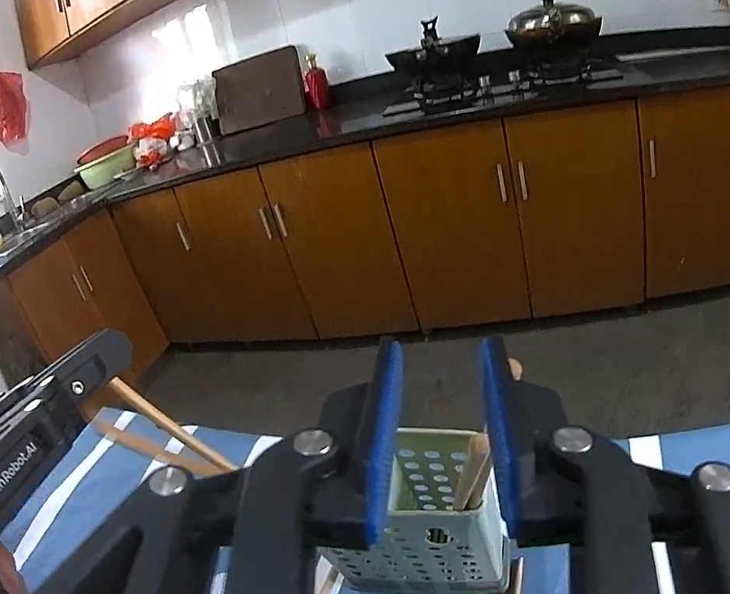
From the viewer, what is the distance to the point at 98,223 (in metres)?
1.682

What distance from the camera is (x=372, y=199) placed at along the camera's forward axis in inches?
55.32

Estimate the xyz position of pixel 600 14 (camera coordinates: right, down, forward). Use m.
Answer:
(0.834, -1.016, 1.364)

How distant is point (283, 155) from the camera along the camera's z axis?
1.403 meters

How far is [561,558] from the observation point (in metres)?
0.316

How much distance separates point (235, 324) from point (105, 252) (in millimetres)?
605

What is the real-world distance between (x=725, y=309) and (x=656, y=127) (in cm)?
67.4

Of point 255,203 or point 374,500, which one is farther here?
point 255,203

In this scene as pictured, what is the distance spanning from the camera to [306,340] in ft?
6.189

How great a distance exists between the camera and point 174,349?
2093 millimetres

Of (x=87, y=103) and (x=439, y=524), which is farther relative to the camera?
(x=87, y=103)

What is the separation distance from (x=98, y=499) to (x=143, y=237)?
1431 mm

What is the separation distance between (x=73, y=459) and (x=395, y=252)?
1.122m

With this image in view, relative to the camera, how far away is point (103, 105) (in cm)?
214.7

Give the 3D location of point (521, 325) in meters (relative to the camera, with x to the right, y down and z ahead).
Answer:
(0.527, 0.104, 1.567)

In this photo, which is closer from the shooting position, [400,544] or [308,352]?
[400,544]

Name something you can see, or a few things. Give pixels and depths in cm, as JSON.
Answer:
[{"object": "holder", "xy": [431, 558], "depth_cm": 28.6}]

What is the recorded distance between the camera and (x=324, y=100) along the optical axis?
1762 millimetres
